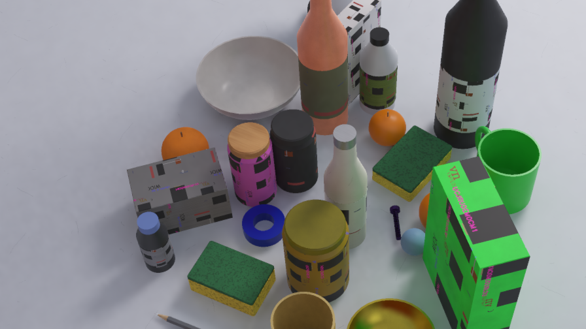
Prompt: depth of the bottle at <347, 183>
Round it.
Response: 1.2 m.

Prompt: Which one is deeper in the image, the ball at <413, 241> or the spot at pixel <121, 94>?
Response: The spot at pixel <121, 94>.

Prompt: The spot at pixel <265, 295> — depth? Round it.
Response: 1.3 m.

Prompt: How far does the jar at <294, 151> lie from the point of view of this shot? Round it.
Response: 1.3 m.

Prompt: From where the camera stands, is the spot at pixel <256, 127> or the spot at pixel <524, 87> closer?
Response: The spot at pixel <256, 127>.

Prompt: the depth at the spot at pixel <281, 211>? Round it.
Response: 1.4 m.

Prompt: I need to know which of the spot at pixel <301, 182> and the spot at pixel <475, 304> is farther from the camera.
Response: The spot at pixel <301, 182>.

Prompt: Now find how far the ball at <413, 241> is from the jar at <294, 151>. Round it.
Response: 0.2 m.

